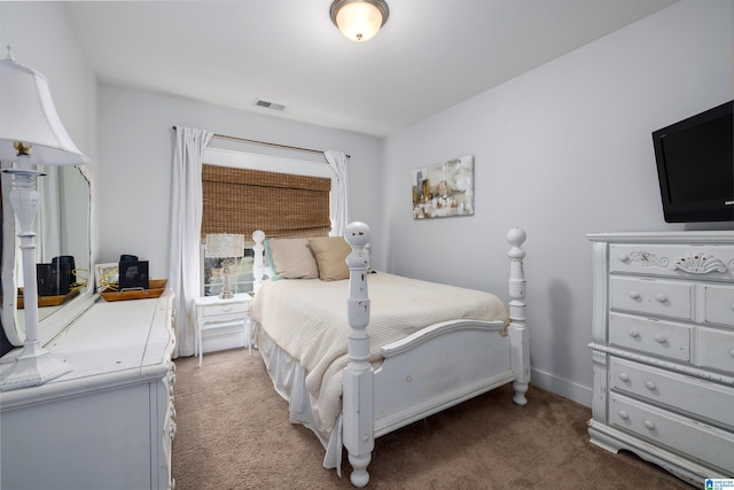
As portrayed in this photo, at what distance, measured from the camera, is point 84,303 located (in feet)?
5.58

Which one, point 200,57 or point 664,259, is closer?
point 664,259

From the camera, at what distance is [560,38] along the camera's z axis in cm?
214

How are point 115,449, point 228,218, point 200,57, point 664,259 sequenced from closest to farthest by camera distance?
1. point 115,449
2. point 664,259
3. point 200,57
4. point 228,218

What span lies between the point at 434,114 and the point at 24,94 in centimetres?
323

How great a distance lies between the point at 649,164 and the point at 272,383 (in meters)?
2.97

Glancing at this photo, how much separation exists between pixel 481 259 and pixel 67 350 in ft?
9.16

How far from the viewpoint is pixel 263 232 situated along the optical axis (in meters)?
3.38

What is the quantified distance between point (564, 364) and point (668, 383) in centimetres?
87

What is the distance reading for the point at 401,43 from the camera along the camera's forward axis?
215cm

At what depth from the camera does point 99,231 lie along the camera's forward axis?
8.85 feet

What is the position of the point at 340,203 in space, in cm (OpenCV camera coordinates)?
(-33, -50, 384)

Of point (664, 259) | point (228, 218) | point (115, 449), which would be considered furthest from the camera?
point (228, 218)

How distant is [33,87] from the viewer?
2.62 feet

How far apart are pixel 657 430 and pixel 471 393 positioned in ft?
2.82

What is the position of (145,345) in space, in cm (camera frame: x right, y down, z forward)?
(-76, 35, 109)

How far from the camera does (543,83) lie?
246cm

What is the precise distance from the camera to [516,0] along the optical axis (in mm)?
1788

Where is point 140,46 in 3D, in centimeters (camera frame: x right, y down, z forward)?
(-158, -138, 221)

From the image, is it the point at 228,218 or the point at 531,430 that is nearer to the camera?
the point at 531,430

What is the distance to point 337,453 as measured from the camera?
1527 mm

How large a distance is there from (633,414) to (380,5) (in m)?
2.55

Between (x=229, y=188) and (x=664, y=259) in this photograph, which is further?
(x=229, y=188)
